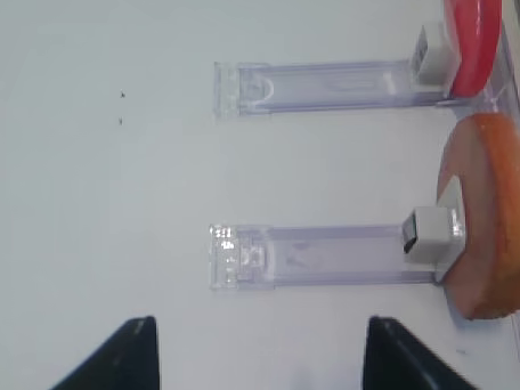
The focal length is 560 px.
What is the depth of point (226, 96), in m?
0.36
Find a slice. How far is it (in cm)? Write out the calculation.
Pixel: (489, 281)
Edge pixels: (486, 113), (499, 315)
Size in the image = √((499 - 486)² + (315 - 113)²) = 202 px
Real size ≈ 8.9 cm
Depth = focal length · real size / size in the image = 560 · 8.9 / 202 = 24.7 cm
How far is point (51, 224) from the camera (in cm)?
33.5
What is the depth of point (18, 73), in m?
0.38
